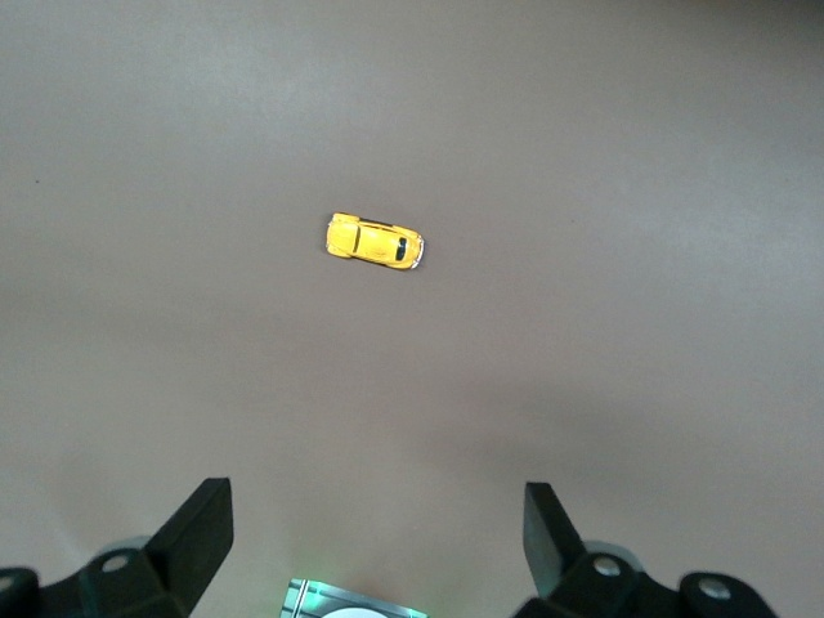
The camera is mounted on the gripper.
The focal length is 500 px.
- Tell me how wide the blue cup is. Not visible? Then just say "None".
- None
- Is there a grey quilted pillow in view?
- nope
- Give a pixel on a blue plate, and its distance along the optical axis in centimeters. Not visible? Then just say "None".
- None
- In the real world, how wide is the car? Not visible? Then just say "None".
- around 4.4 cm
